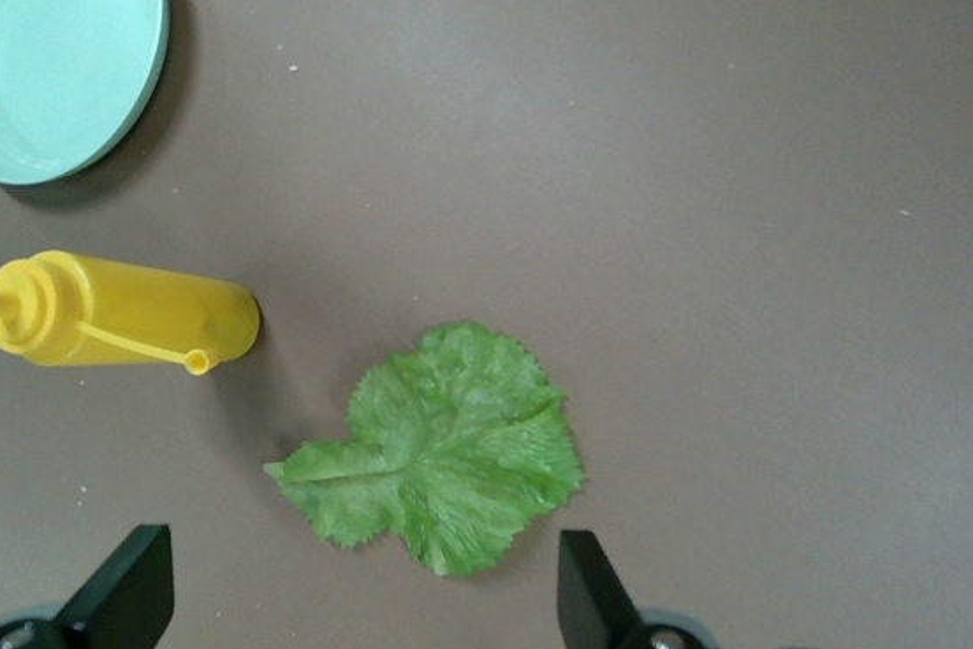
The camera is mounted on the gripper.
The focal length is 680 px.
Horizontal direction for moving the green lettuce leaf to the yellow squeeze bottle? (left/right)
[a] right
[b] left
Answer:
b
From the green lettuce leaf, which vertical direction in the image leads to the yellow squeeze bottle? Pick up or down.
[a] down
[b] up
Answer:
b
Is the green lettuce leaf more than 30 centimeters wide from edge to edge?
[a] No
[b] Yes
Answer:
a
